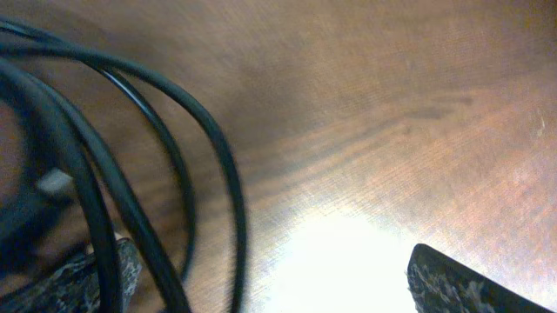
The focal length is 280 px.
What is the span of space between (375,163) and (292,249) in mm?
89

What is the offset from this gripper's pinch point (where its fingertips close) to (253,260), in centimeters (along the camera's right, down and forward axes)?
(-1.3, 2.3, 5.9)

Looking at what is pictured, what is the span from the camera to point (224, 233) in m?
0.151

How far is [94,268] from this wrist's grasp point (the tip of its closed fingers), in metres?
0.053

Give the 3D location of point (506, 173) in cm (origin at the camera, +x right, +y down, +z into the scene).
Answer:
(21.9, 1.6, 27.0)

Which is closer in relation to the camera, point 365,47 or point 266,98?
point 266,98

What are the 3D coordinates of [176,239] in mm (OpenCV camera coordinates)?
(-52, 41, 141)

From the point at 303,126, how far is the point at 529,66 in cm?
33.5

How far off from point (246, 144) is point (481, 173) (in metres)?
0.222

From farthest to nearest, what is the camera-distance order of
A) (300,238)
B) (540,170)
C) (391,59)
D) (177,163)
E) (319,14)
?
(540,170)
(391,59)
(319,14)
(300,238)
(177,163)

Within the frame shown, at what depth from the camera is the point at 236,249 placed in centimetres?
15.2

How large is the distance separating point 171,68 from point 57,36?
0.055 m

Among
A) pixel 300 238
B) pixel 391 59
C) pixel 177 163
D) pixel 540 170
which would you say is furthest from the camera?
pixel 540 170

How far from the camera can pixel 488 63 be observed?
0.985 ft

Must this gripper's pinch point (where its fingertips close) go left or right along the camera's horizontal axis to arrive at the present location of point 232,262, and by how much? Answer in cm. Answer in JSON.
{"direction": "left", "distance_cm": 2.4}

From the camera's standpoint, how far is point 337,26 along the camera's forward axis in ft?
0.719

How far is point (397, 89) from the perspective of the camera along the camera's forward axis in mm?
231

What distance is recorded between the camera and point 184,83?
0.160m

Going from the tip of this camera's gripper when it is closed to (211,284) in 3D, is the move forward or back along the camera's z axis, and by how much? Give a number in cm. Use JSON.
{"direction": "forward", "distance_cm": 4.8}

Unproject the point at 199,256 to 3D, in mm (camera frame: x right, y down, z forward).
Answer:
(-41, 51, 144)

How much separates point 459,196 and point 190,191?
8.53 inches

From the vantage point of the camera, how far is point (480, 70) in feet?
0.954

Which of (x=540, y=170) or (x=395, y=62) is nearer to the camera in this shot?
(x=395, y=62)

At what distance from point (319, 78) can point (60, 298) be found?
181 millimetres

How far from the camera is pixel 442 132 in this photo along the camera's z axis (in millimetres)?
244

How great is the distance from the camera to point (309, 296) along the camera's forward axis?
16.3 cm

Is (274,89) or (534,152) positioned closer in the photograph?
(274,89)
